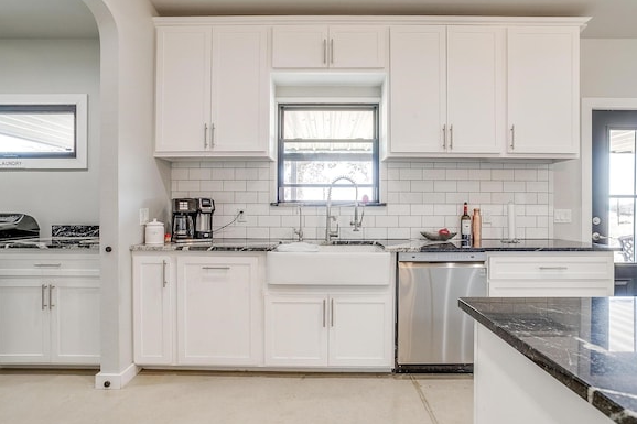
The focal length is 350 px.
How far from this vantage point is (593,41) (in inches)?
115

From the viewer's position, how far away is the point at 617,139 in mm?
2881

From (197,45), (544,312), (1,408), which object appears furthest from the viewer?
(197,45)

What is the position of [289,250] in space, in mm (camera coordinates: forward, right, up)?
(2452, -203, -273)

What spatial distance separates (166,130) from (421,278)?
2161mm

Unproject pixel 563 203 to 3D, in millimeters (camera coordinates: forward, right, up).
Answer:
(2904, 2116, 76)

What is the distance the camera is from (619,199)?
2.88 m

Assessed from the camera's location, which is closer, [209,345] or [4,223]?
[209,345]

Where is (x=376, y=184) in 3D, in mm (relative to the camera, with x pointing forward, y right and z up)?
(3028, 512, 242)

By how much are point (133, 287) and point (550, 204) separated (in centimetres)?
334

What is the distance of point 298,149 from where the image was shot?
10.2 ft

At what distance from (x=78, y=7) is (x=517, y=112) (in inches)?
132

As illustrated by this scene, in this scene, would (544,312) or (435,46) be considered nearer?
(544,312)

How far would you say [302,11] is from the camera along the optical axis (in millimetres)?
2716

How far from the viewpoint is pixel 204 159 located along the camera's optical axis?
2847 millimetres

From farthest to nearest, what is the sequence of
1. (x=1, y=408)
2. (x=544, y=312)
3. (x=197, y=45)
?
(x=197, y=45), (x=1, y=408), (x=544, y=312)

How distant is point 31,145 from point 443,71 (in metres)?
3.50

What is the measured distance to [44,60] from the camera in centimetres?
311

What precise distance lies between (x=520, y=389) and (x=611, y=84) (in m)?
3.33

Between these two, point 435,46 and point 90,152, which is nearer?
point 435,46

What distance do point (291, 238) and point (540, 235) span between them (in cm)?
214

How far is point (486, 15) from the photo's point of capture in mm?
2713

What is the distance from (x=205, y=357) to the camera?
93.6 inches
